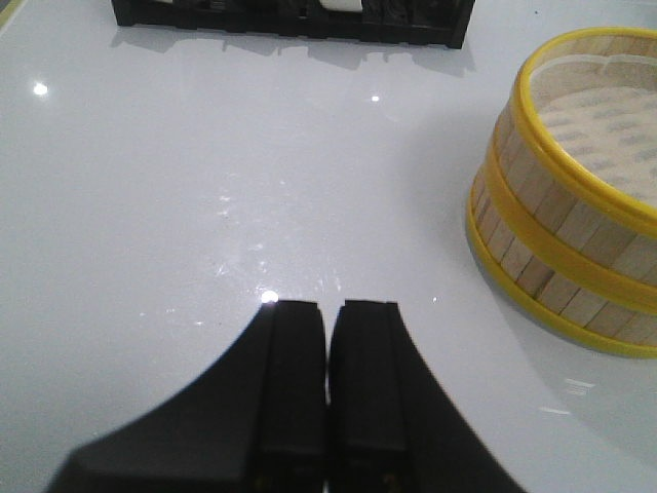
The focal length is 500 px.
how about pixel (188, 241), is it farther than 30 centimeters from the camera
Yes
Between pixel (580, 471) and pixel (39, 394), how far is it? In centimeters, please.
My estimate is 33.6 centimeters.
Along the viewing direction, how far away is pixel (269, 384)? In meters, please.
Around 0.082 meters.
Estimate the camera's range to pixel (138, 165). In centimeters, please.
It's 44.6 centimeters away.
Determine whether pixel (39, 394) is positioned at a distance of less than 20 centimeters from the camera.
No
